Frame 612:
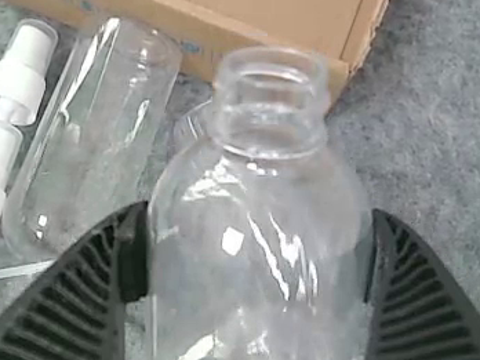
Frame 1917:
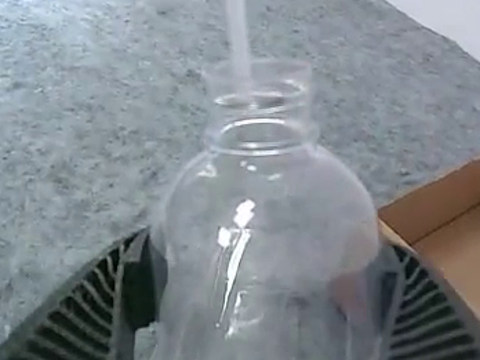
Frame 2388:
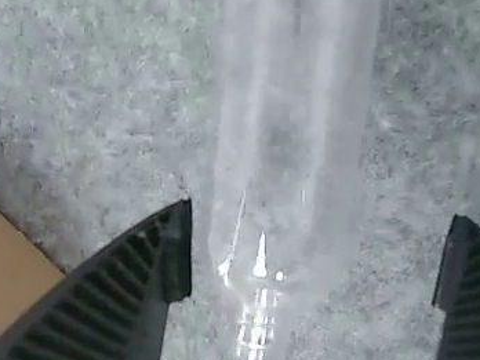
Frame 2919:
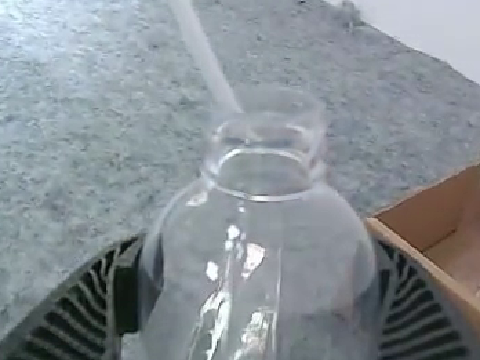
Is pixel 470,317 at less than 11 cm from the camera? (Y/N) N
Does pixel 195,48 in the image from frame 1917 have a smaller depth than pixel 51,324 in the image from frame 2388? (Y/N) N
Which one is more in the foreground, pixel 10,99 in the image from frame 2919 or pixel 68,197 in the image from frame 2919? pixel 68,197 in the image from frame 2919
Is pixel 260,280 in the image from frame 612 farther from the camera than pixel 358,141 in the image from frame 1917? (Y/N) N
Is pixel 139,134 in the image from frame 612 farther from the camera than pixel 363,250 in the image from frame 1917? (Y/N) Y
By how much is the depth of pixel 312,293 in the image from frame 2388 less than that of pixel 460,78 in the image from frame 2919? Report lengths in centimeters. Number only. 33.5
